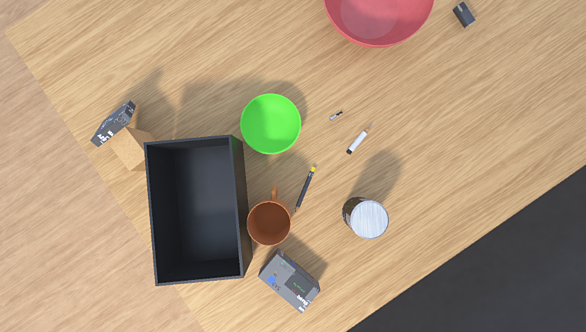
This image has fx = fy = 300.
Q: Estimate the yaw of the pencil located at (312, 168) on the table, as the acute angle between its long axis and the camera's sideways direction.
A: 68°
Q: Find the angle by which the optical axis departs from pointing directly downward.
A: 1°
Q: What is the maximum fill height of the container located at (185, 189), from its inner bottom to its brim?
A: 0.127 m
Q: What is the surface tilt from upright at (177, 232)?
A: 2°
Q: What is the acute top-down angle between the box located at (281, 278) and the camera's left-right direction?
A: 40°
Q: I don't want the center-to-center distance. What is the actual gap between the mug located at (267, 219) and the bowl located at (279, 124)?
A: 0.065 m
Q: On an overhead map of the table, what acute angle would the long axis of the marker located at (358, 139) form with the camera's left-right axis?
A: 50°
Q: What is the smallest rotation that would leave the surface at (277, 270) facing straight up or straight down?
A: 0°
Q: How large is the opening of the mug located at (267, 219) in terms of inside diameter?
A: 0.082 m
